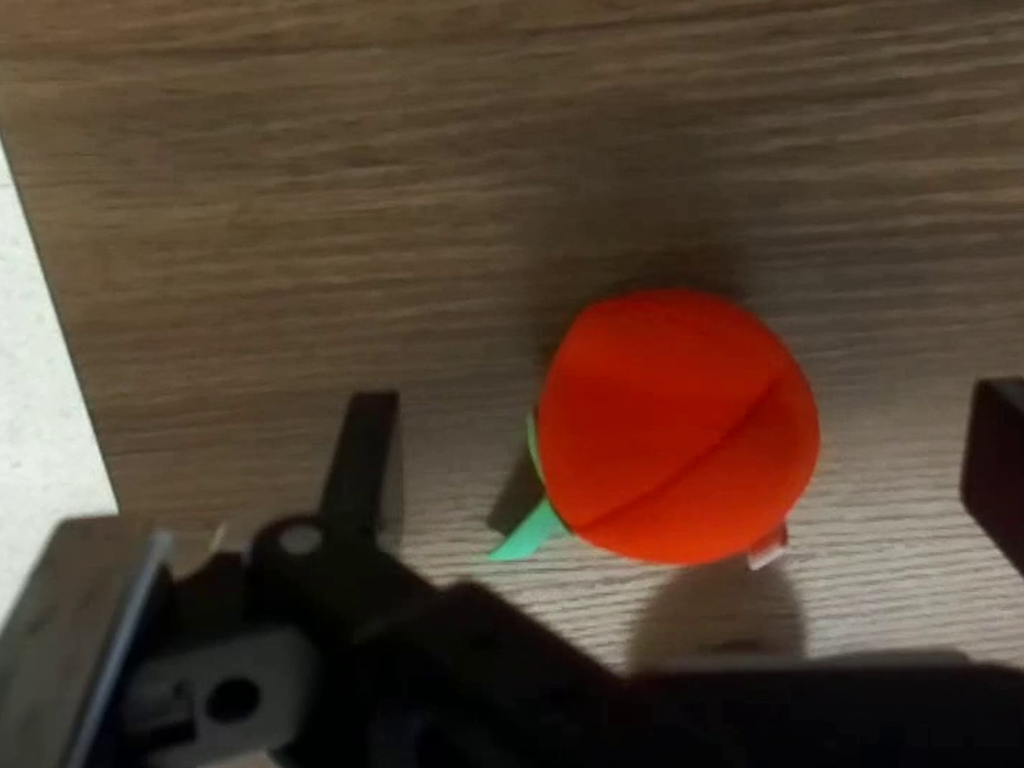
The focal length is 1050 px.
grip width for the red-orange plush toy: 4.9 centimetres
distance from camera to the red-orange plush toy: 17.6 centimetres
